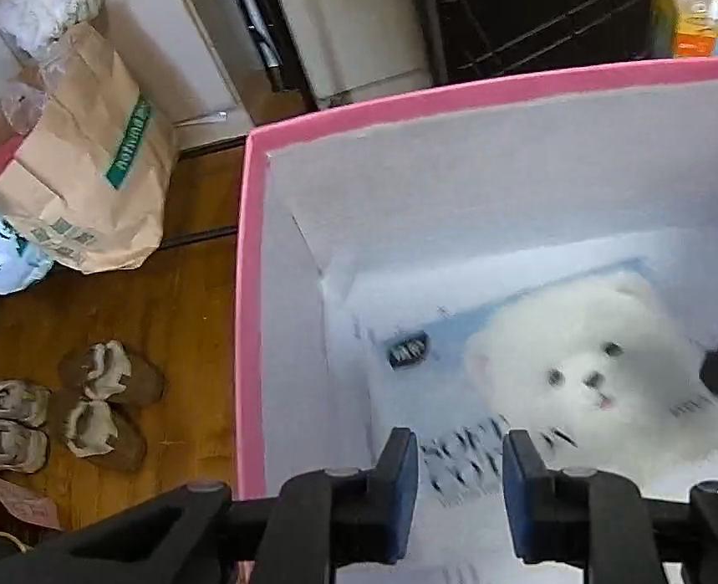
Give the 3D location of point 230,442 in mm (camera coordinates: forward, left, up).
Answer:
(997, 217, -244)

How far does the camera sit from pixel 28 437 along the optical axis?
1.043 metres

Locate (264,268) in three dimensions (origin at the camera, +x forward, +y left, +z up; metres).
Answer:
(0.206, 0.031, 0.008)

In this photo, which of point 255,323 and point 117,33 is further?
point 117,33

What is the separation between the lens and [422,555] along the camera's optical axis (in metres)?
0.221

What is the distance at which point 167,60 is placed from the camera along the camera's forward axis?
3.671 feet

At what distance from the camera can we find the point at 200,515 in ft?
0.293

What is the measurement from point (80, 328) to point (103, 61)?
53.6 centimetres

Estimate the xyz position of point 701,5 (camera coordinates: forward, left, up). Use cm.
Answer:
(95.1, -62.0, 54.7)

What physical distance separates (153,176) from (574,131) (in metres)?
0.901

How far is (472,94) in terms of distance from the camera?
206 millimetres

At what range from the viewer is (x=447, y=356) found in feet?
0.817

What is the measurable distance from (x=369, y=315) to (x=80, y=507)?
0.958 metres

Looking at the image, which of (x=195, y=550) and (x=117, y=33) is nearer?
(x=195, y=550)

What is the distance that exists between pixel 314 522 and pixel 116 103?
0.991m

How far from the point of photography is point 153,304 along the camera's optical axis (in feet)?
3.827

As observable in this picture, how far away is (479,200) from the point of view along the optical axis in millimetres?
253

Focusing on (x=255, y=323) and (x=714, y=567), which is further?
(x=255, y=323)

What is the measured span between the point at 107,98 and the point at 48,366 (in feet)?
1.845

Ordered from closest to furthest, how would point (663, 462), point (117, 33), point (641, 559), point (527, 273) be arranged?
point (641, 559), point (663, 462), point (527, 273), point (117, 33)

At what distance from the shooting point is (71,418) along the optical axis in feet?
3.335

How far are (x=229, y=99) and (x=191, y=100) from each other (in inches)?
3.11

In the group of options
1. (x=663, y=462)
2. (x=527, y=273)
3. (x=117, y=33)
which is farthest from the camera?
(x=117, y=33)
